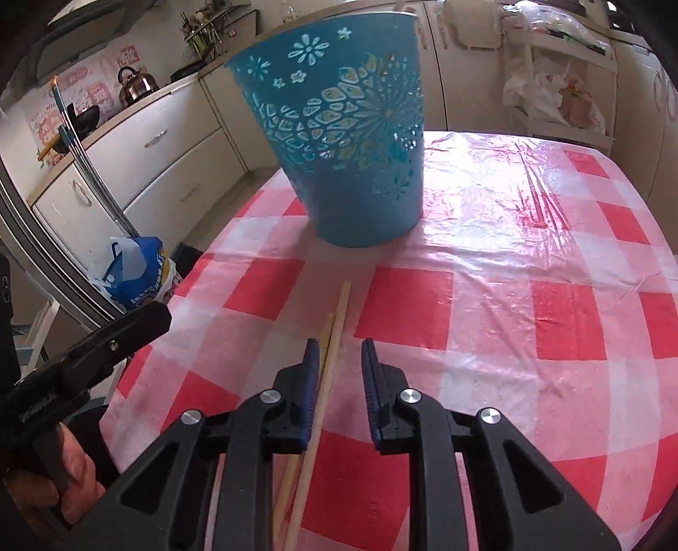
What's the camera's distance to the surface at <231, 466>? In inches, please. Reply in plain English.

The z-distance from the camera to the surface at <231, 466> is 2 in.

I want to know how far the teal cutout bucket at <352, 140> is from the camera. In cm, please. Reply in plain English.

The teal cutout bucket at <352, 140> lies at roughly 13 cm from the camera.

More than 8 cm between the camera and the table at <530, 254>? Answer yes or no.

Yes.

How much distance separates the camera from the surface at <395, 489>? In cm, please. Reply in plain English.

The estimated depth of the surface at <395, 489> from the camera is 9 cm.

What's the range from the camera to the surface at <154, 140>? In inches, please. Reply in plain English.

The distance from the camera to the surface at <154, 140> is 32 in.

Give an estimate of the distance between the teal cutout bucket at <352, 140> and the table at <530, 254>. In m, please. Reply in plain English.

The teal cutout bucket at <352, 140> and the table at <530, 254> are 0.14 m apart.

